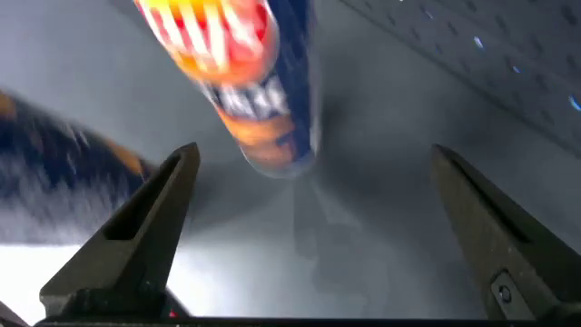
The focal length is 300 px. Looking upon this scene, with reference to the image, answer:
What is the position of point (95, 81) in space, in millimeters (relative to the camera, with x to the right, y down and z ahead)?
(-173, -75, 267)

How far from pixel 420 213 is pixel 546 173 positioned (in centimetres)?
10.8

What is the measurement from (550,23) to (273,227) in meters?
0.226

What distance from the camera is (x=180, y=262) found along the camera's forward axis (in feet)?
0.709

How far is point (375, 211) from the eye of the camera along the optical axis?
224 mm

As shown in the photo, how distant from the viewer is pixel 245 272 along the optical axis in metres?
0.213

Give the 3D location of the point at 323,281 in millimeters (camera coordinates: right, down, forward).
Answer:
(25, 82, 210)

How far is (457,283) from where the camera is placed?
207 millimetres

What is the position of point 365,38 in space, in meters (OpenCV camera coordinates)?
(0.070, -0.115, 0.269)

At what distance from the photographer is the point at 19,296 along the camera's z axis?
0.225 meters

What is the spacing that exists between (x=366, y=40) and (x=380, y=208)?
15.3 cm

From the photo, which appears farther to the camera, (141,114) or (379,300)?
(141,114)

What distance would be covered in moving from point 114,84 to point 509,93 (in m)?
0.336

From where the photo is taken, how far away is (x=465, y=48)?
9.31 inches

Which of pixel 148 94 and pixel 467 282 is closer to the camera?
pixel 467 282

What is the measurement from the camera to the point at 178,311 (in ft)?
0.679

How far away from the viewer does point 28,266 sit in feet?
0.759

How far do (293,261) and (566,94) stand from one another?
0.748 feet

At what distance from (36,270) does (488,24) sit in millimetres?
386

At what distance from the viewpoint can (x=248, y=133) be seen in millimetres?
146
